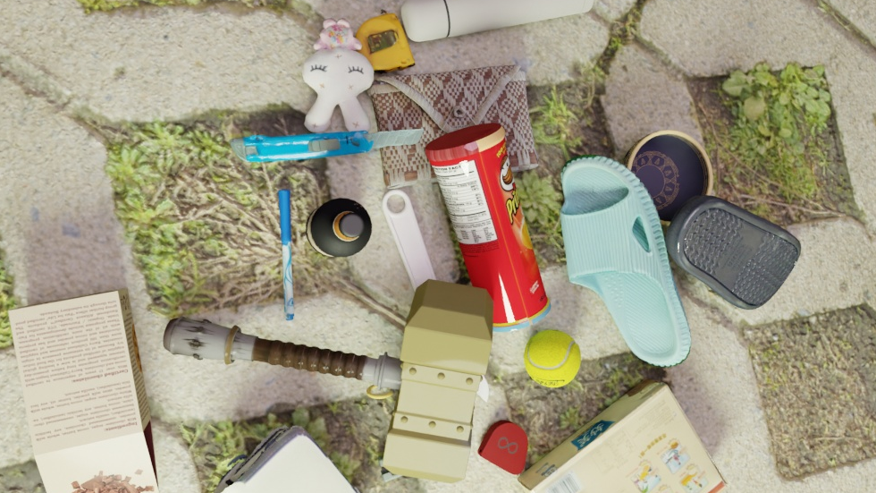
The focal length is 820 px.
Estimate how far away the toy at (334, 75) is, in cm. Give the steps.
Edges: (343, 19), (348, 130)
Actual size parallel to the image plane ≈ 12.1 cm
Size in the image = √((348 - 343)² + (130 - 19)²) = 111 px
Distance = focal length · actual size / size in the image = 820 · 12.1 / 111 = 89.4 cm
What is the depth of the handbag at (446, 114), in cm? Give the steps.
Edges: (377, 128), (529, 107)
Actual size parallel to the image plane ≈ 17.4 cm
Size in the image = √((529 - 377)² + (128 - 107)²) = 153 px
Distance = focal length · actual size / size in the image = 820 · 17.4 / 153 = 93.3 cm
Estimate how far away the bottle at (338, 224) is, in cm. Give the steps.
Edges: (306, 227), (371, 227)
Actual size parallel to the image plane ≈ 6.5 cm
Size in the image = 371 - 306 = 65 px
Distance = focal length · actual size / size in the image = 820 · 6.5 / 65 = 82.0 cm
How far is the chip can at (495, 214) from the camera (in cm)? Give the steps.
Edges: (461, 128), (514, 329)
Actual size parallel to the image plane ≈ 22.5 cm
Size in the image = √((514 - 461)² + (329 - 128)²) = 208 px
Distance = focal length · actual size / size in the image = 820 · 22.5 / 208 = 88.7 cm
